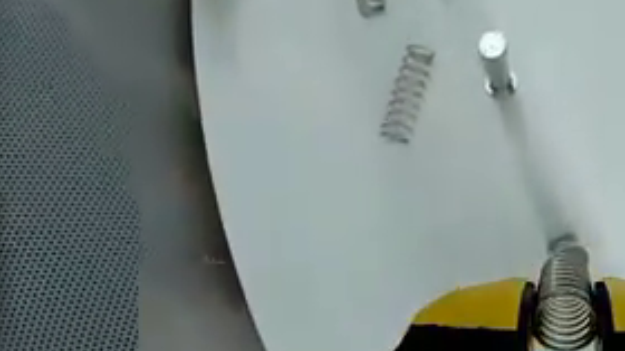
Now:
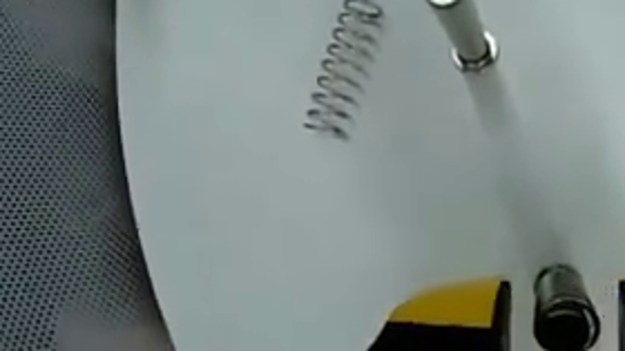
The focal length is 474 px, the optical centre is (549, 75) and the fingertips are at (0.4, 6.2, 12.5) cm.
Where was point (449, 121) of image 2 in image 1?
[484, 138]
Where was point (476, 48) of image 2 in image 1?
[503, 80]
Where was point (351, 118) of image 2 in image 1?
[413, 131]
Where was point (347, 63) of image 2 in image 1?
[410, 91]
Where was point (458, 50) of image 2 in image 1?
[490, 81]
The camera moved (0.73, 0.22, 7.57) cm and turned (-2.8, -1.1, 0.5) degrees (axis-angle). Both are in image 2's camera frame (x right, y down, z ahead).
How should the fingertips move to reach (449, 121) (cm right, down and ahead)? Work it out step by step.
In image 1: (484, 138)
Lens distortion: small
Without the rotation = (484, 138) rotated by (2.8, 1.1, -0.5) degrees = (494, 115)
Parallax in x = 494 − 449 = 45 px
Pixels from centre = 494 − 549 = -55 px
Depth = (focal length × move right − pixels from centre × move ahead) / parallax = (474 × 0.73 − (-55) × 7.57) / 45 = (346.02 − (-416.35)) / 45 = 762.37 / 45 = 16.9 cm
Right of the camera = (x − centre x) × depth / focal length = (449 − 549) × 16.9 / 474 = -3.6 cm
Down from the camera = (y − centre y) × depth / focal length = (121 − 75) × 16.9 / 474 = 1.6 cm
From the fingertips = (right, down, depth) − fingertips = (-3.6, 1.6, 16.9) − (0.4, 6.2, 12.5) = (-4.0, -4.6, 4.4) cm
Between the fingers? no
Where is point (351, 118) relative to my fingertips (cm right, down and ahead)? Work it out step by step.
In image 1: (413, 131)
Lens distortion: too large to triangulate
Estimated depth ≈ 16.4 cm
Right of the camera ≈ -7.3 cm
Down from the camera ≈ 1.6 cm
From the fingertips = (right, down, depth) − fingertips = (-7.3, 1.6, 16.4) − (0.4, 6.2, 12.5) = (-7.7, -4.6, 3.9) cm
Between the fingers? no
